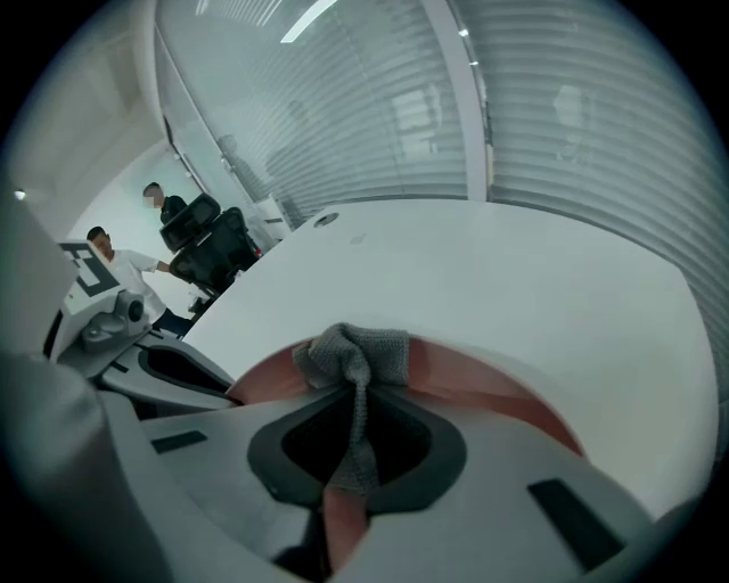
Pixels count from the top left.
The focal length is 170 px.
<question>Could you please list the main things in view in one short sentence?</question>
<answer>In view are a gripper, a knitted cloth, a table, an office chair, two people and glass partitions with blinds.</answer>
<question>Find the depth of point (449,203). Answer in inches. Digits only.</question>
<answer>10.0</answer>
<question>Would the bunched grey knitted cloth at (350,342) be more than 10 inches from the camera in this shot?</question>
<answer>nope</answer>
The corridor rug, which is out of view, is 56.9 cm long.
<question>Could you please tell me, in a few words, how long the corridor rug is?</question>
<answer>It is 56.9 cm.</answer>
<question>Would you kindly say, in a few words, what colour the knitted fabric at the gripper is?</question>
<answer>It is grey.</answer>
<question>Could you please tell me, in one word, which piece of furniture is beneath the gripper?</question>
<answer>Table</answer>
